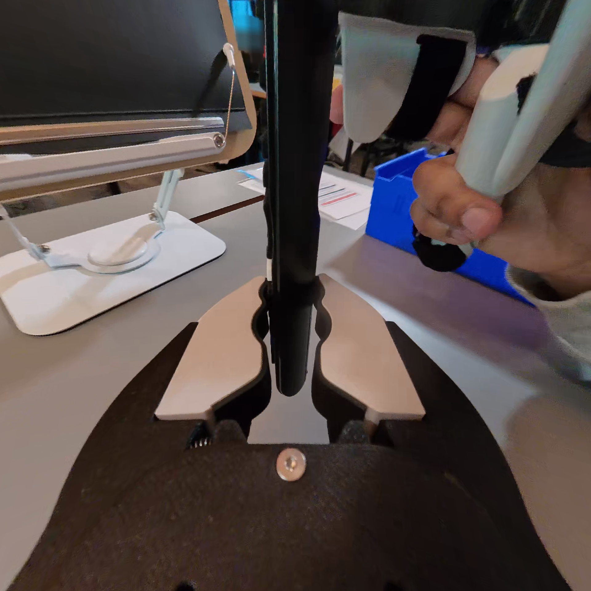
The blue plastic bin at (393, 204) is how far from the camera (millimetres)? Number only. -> 358
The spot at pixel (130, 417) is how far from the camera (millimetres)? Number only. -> 62
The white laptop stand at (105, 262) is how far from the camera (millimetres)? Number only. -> 290
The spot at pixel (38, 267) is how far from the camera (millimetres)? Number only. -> 285
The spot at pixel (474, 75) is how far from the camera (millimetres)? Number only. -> 119
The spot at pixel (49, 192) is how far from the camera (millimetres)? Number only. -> 176
